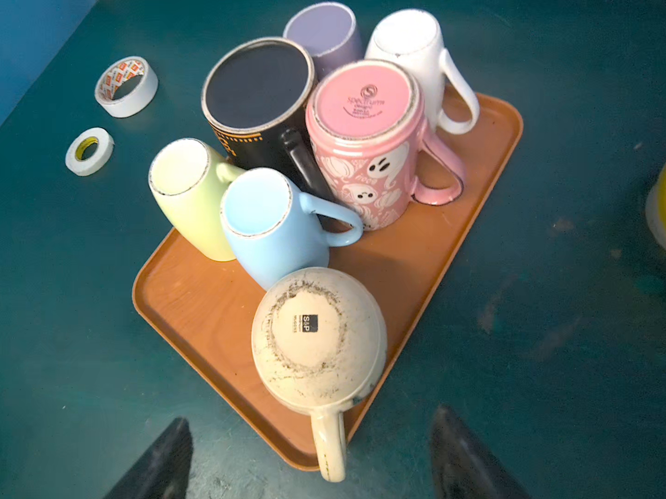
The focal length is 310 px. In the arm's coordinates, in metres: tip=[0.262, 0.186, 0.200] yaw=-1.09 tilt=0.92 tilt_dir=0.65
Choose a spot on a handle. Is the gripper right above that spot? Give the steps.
Handle: at (327, 423)
Spot straight below the gripper: (335, 424)
Gap right in the image ≈ -0.005 m
Gap up in the image ≈ 0.001 m
Image right, in the arm's axes = (cos(yaw), sin(yaw)) = (cos(-1.09), sin(-1.09)) = (0.462, -0.887)
Image up, in the arm's axes = (-sin(yaw), cos(yaw)) = (0.887, 0.462)
Move = gap right * image right + gap up * image up = -0.005 * (0.462, -0.887) + 0.001 * (0.887, 0.462) = (-0.001, 0.005) m
Goal = tip + move = (0.262, 0.186) + (-0.001, 0.005) = (0.261, 0.191) m
Length of the move = sqrt((-0.001)^2 + 0.005^2) = 0.005 m
Lined up (within 0.02 m)? 0.005 < 0.02, so yes
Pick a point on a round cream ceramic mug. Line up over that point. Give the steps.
Round cream ceramic mug: at (318, 324)
Spot straight below the gripper: (335, 424)
Gap right in the image ≈ -0.006 m
Gap up in the image ≈ 0.055 m
Image right, in the arm's axes = (cos(yaw), sin(yaw)) = (cos(-1.09), sin(-1.09)) = (0.462, -0.887)
Image up, in the arm's axes = (-sin(yaw), cos(yaw)) = (0.887, 0.462)
Move = gap right * image right + gap up * image up = -0.006 * (0.462, -0.887) + 0.055 * (0.887, 0.462) = (0.046, 0.031) m
Goal = tip + move = (0.262, 0.186) + (0.046, 0.031) = (0.308, 0.217) m
Length of the move = sqrt(0.046^2 + 0.031^2) = 0.055 m
Lined up before the move (within 0.02 m)? 0.055 >= 0.02, so no
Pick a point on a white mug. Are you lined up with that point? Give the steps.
White mug: at (408, 39)
Spot straight below the gripper: (335, 424)
Gap right in the image ≈ 0.076 m
Gap up in the image ≈ 0.261 m
Image right, in the arm's axes = (cos(yaw), sin(yaw)) = (cos(-1.09), sin(-1.09)) = (0.462, -0.887)
Image up, in the arm's axes = (-sin(yaw), cos(yaw)) = (0.887, 0.462)
Move = gap right * image right + gap up * image up = 0.076 * (0.462, -0.887) + 0.261 * (0.887, 0.462) = (0.267, 0.053) m
Goal = tip + move = (0.262, 0.186) + (0.267, 0.053) = (0.529, 0.239) m
Length of the move = sqrt(0.267^2 + 0.053^2) = 0.272 m
Lined up (within 0.02 m)? 0.272 >= 0.02, so no
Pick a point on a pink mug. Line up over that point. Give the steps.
Pink mug: at (364, 118)
Spot straight below the gripper: (335, 424)
Gap right in the image ≈ 0.035 m
Gap up in the image ≈ 0.186 m
Image right, in the arm's axes = (cos(yaw), sin(yaw)) = (cos(-1.09), sin(-1.09)) = (0.462, -0.887)
Image up, in the arm's axes = (-sin(yaw), cos(yaw)) = (0.887, 0.462)
Move = gap right * image right + gap up * image up = 0.035 * (0.462, -0.887) + 0.186 * (0.887, 0.462) = (0.181, 0.055) m
Goal = tip + move = (0.262, 0.186) + (0.181, 0.055) = (0.443, 0.241) m
Length of the move = sqrt(0.181^2 + 0.055^2) = 0.189 m
Lined up before the move (within 0.02 m)? 0.189 >= 0.02, so no
